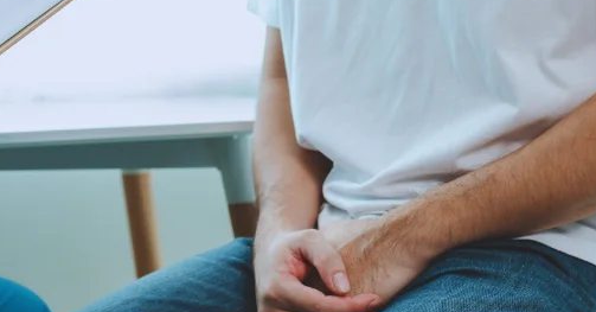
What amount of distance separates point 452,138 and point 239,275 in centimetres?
26

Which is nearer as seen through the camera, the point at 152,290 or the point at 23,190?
the point at 152,290

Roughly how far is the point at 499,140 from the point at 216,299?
0.31 m

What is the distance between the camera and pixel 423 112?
981 millimetres

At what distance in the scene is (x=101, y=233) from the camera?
6.06 ft

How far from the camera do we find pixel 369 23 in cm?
102

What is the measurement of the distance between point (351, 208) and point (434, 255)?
0.13 metres

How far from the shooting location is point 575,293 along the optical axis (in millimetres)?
852

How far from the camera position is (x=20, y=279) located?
1.81 metres

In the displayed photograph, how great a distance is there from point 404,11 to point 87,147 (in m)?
0.49

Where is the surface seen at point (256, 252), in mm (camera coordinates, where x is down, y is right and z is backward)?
(95, -41, -1027)

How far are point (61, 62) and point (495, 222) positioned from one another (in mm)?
1040

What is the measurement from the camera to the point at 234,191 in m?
1.38

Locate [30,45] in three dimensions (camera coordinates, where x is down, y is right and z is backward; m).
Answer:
(-0.19, -0.46, -1.73)

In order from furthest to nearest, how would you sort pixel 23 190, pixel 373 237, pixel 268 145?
1. pixel 23 190
2. pixel 268 145
3. pixel 373 237

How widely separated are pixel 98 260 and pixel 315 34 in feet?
3.01

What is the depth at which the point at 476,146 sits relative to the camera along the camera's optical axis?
36.7 inches

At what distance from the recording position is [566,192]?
87cm

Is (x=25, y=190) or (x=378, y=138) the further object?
(x=25, y=190)

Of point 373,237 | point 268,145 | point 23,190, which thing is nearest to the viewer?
point 373,237

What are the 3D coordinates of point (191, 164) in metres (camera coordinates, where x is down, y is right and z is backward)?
(0.01, -0.14, -1.35)

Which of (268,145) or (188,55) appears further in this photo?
(188,55)

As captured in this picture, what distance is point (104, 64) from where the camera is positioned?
1.76 meters
